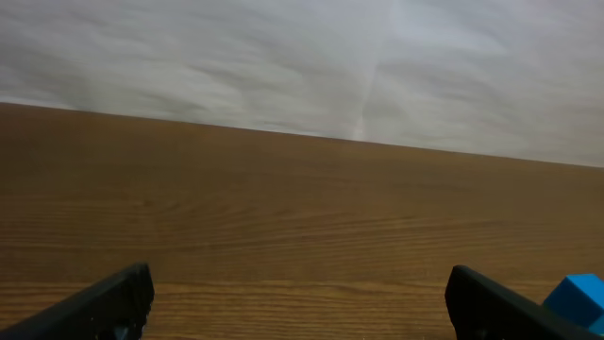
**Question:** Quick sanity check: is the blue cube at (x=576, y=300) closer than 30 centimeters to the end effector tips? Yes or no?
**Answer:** yes

